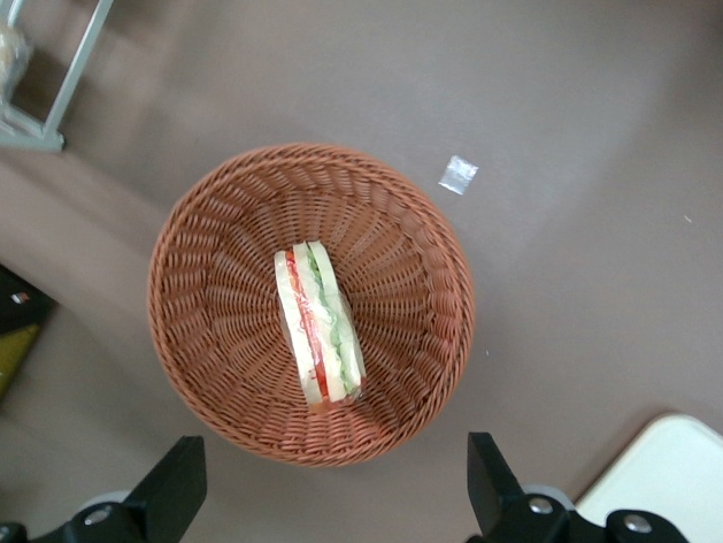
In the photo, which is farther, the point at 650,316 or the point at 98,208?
the point at 98,208

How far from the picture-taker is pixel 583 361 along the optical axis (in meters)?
0.437

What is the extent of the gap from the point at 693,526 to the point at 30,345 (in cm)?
72.6

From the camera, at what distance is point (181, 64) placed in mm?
425

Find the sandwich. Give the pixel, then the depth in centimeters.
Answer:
[320,324], 35.8 centimeters

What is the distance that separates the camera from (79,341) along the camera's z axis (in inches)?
18.94

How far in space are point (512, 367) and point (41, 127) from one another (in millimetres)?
521

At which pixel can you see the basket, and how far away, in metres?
(202, 283), 0.442 metres

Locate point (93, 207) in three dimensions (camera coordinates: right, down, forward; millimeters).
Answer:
(-273, -65, 456)

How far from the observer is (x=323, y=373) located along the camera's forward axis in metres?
0.335

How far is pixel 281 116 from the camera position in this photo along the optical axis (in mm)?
425

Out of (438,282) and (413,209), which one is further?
(438,282)

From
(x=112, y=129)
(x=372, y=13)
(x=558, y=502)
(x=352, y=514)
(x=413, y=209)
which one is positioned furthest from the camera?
(x=352, y=514)

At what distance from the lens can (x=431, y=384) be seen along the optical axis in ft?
1.325

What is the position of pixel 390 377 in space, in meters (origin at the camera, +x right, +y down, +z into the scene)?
(0.029, 0.106, 0.441)

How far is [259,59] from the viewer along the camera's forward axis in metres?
0.418

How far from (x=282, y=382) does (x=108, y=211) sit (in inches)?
9.77

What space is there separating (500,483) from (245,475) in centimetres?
44.5

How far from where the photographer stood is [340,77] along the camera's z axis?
1.362 feet

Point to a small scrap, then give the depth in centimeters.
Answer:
[459,176], 42.0 centimeters
